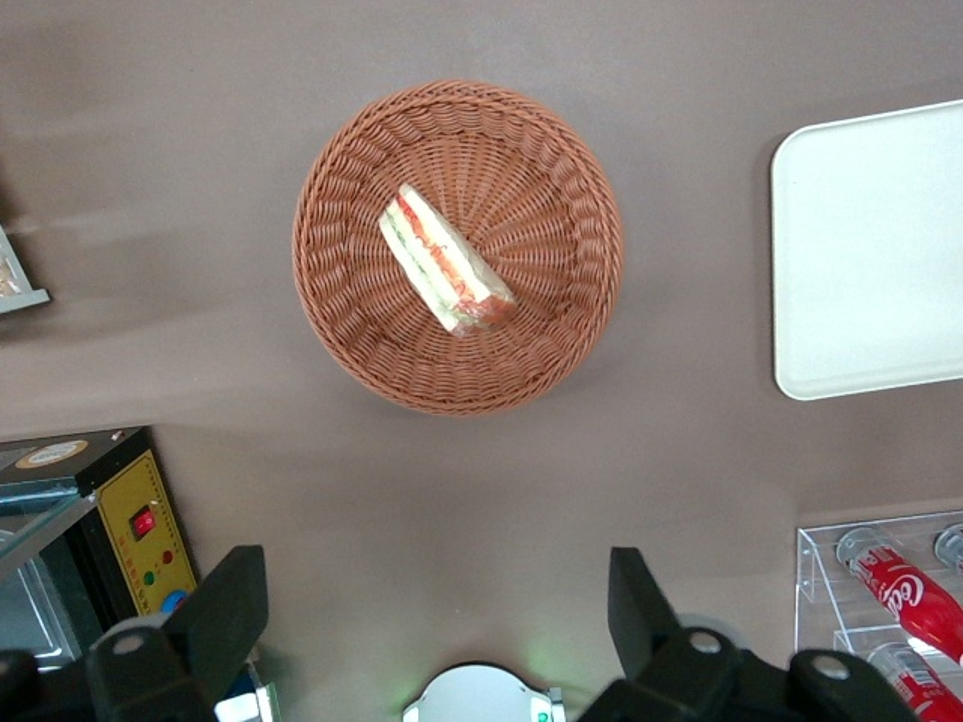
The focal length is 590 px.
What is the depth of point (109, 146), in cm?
54.6
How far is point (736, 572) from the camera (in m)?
0.673
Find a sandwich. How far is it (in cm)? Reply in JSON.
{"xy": [444, 266], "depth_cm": 47.2}
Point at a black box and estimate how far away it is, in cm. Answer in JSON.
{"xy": [113, 519], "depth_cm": 55.3}
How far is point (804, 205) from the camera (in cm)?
54.7
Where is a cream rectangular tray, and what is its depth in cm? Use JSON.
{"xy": [873, 256], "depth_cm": 55.9}
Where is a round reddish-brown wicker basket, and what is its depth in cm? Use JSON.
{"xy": [354, 322], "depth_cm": 56.7}
